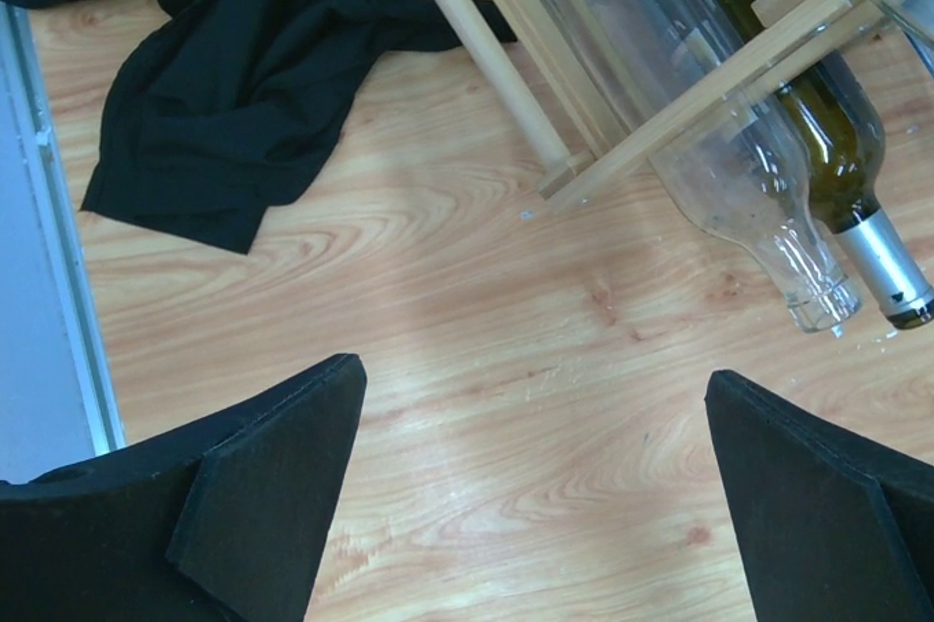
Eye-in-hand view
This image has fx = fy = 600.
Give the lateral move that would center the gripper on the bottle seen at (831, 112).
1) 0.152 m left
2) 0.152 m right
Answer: 2
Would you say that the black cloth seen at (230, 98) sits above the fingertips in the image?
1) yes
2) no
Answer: 1
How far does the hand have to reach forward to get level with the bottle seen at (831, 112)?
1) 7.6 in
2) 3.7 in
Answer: 1
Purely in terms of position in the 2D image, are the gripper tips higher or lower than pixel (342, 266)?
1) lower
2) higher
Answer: 1
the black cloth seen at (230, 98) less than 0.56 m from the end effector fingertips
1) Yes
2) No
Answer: 1
